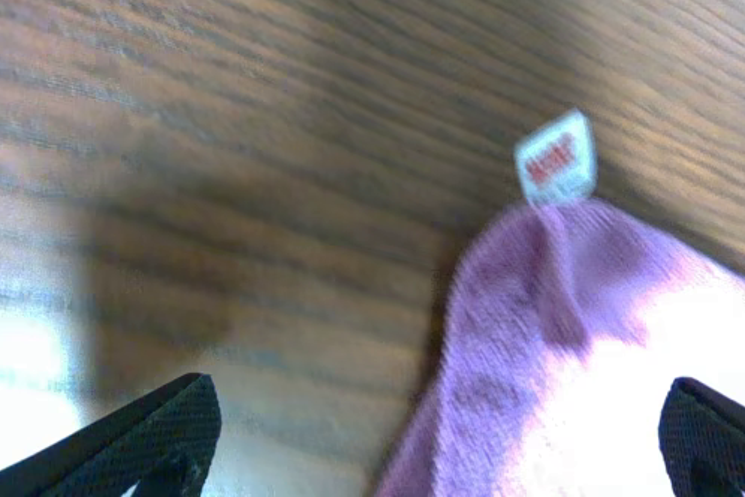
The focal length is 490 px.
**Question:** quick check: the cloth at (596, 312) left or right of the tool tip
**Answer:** Right.

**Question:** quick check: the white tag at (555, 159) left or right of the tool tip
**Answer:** Right.

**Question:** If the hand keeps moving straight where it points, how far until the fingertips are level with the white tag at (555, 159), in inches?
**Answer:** 2.9 in.

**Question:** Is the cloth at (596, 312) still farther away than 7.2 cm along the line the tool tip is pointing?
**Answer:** Nope.

